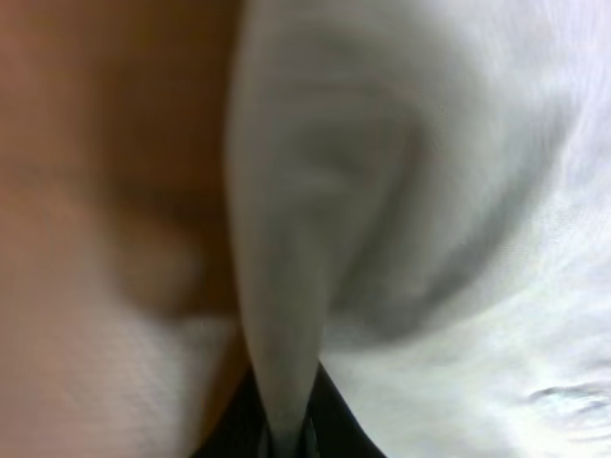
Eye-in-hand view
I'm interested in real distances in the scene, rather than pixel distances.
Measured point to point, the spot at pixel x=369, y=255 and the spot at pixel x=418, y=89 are 2.3 in apart.
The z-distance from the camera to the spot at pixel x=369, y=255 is 5.7 in.
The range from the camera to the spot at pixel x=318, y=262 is 5.5 in.
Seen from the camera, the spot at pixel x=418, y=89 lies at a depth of 5.5 in.
